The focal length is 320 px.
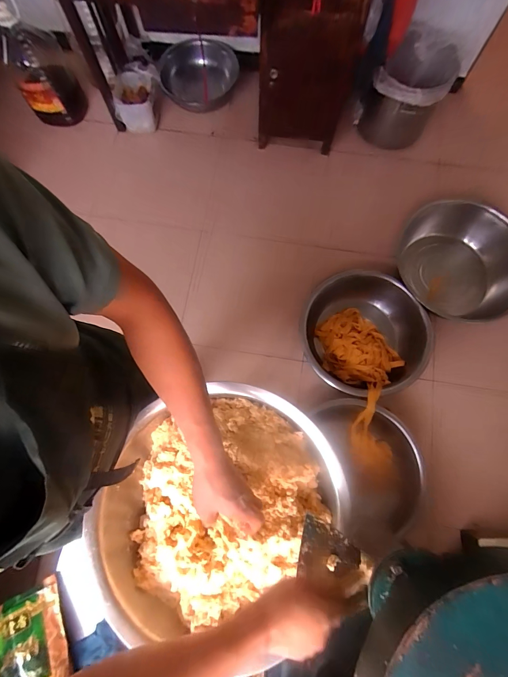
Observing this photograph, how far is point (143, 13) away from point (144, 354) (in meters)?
1.495

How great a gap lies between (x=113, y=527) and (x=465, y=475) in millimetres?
1344

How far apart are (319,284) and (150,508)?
114.8 cm

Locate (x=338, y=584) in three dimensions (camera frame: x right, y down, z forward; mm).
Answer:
(122, 355, 463)

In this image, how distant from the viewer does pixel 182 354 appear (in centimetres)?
43.7

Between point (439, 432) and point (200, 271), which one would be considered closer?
point (439, 432)

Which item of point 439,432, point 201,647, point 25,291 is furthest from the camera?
point 439,432

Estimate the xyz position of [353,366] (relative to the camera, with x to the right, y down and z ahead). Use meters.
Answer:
(0.431, 0.123, 1.387)

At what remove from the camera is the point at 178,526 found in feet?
1.911

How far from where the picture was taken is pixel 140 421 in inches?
23.86

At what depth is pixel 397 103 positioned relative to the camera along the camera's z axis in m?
1.497

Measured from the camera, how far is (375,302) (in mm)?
1433

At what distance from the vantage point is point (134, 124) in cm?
173.1

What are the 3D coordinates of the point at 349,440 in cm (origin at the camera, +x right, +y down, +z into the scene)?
(40.3, 43.3, 136.0)

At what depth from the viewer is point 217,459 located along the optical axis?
17.34 inches

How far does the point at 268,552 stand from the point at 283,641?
18.5 cm

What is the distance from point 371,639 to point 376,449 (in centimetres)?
106.4

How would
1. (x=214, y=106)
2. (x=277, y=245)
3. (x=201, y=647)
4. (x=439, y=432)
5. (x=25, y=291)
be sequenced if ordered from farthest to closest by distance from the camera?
(x=214, y=106) → (x=277, y=245) → (x=439, y=432) → (x=201, y=647) → (x=25, y=291)

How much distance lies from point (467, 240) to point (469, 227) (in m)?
0.062

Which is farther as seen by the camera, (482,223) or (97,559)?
(482,223)

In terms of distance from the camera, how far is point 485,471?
52.14 inches

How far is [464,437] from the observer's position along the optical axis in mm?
1375

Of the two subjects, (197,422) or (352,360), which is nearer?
(197,422)
